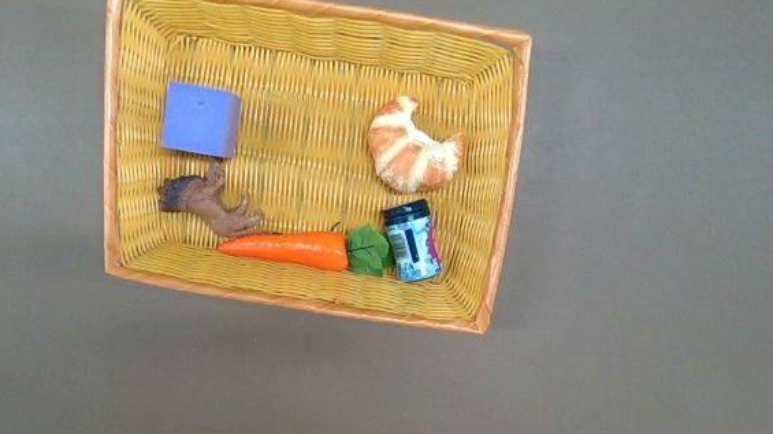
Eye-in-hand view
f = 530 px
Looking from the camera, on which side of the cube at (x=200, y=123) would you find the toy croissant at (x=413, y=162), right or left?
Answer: right
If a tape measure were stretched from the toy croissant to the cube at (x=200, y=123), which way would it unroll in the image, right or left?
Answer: left
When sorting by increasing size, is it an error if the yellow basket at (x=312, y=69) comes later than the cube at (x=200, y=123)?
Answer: no
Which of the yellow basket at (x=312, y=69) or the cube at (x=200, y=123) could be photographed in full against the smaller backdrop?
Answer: the cube
